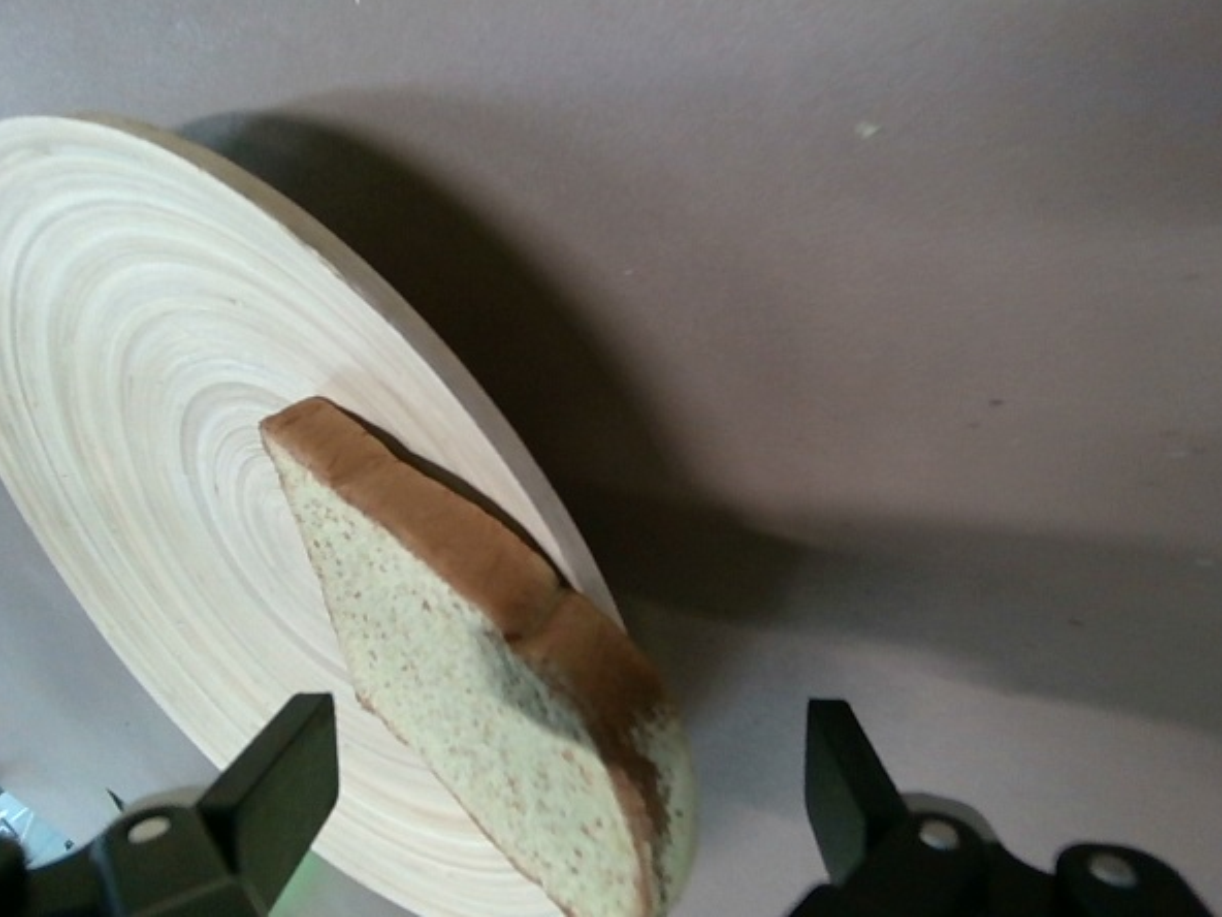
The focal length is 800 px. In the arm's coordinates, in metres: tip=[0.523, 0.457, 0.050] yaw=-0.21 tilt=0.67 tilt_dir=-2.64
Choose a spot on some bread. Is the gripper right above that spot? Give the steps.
Bread: pixel (490, 668)
Going straight down, the gripper lands at: (578, 715)
Gap right in the picture: about -0.017 m
Gap up in the picture: about 0.009 m
Picture right, in the arm's axes = (cos(yaw), sin(yaw)) = (cos(-0.21), sin(-0.21)) = (0.978, -0.208)
Picture up, in the arm's axes = (-sin(yaw), cos(yaw)) = (0.208, 0.978)
Move = gap right * picture right + gap up * picture up = -0.017 * (0.978, -0.208) + 0.009 * (0.208, 0.978) = (-0.015, 0.012) m
Goal = tip + move = (0.523, 0.457) + (-0.015, 0.012) = (0.508, 0.469) m
Distance to move = sqrt((-0.015)^2 + 0.012^2) = 0.019 m
Lined up (within 0.02 m)? 0.019 < 0.02, so yes
